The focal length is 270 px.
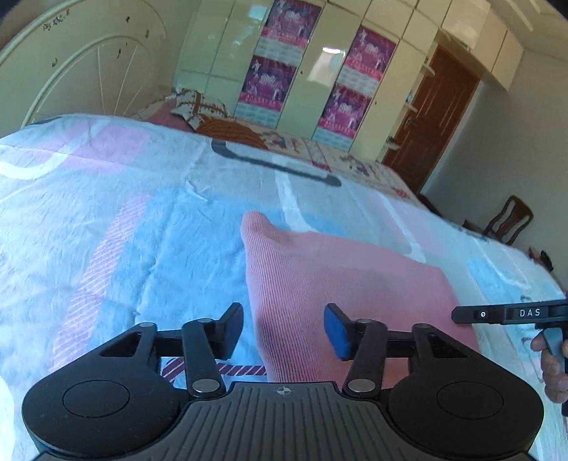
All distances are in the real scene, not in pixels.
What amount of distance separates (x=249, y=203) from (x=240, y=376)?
0.209 meters

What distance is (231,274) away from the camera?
22.2 cm

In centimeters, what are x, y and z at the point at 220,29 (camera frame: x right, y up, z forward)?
(-49.6, 166.0, 148.1)

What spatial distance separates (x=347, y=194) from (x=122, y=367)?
0.434m

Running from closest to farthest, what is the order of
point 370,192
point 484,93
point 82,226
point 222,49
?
point 82,226
point 370,192
point 222,49
point 484,93

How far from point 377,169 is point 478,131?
2.048m

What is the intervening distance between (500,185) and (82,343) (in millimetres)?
3331

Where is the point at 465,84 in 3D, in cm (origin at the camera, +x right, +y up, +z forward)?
(226.0, 205.5, 232.2)

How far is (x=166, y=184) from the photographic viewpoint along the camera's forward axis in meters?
0.278

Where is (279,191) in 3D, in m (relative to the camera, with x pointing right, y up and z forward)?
(-0.008, 0.078, 0.364)

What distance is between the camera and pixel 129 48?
752 millimetres

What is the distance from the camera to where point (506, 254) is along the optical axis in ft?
2.070

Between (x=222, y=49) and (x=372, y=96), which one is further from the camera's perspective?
(x=372, y=96)

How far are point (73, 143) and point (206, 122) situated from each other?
3.081 feet

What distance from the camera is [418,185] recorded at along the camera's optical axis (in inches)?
130.42

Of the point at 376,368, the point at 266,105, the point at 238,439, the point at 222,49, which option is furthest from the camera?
the point at 266,105

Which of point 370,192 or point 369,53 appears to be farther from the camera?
point 369,53

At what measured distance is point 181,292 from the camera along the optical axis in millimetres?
188

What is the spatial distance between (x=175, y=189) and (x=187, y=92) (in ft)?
4.368

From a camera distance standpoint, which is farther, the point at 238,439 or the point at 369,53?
the point at 369,53

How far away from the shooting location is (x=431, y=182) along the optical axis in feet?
10.712

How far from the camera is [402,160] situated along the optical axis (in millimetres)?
3011

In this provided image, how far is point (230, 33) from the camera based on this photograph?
152.1 centimetres
